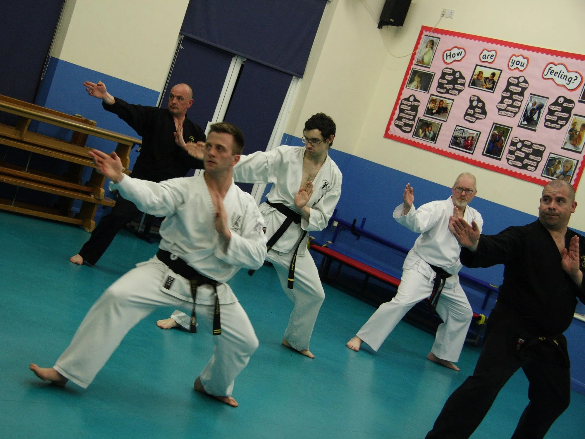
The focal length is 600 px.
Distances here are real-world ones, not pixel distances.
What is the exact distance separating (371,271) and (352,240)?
1.02 metres

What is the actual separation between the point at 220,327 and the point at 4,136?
3.27 m

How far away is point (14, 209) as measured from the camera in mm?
5117

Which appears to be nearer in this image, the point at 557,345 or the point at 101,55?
the point at 557,345

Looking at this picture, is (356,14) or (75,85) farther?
(356,14)

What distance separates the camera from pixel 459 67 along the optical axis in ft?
23.1

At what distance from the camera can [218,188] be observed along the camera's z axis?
8.86ft

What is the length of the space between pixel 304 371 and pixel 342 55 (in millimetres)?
4539

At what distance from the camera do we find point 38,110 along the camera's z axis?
200 inches

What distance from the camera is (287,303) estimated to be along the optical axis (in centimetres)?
536

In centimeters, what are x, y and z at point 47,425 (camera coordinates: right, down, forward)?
(-88, 74, 213)

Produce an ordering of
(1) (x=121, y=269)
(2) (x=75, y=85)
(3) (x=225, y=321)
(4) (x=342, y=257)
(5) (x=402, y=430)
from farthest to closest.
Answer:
(4) (x=342, y=257)
(2) (x=75, y=85)
(1) (x=121, y=269)
(5) (x=402, y=430)
(3) (x=225, y=321)

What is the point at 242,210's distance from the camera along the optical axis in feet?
9.00

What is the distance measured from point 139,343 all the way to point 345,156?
4893 mm

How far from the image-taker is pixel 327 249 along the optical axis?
22.5ft

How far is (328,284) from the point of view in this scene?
7004 millimetres

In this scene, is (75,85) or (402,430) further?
(75,85)

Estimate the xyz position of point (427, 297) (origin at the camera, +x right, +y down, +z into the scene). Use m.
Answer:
(1.13, 0.65, 4.98)

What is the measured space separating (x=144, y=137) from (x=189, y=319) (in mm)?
1664

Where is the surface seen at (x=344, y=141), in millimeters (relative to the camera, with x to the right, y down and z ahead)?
(655, -996, 7570)

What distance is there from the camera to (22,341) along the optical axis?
2762mm

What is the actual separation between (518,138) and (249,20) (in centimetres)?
320

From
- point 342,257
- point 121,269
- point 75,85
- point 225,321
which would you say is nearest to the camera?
point 225,321
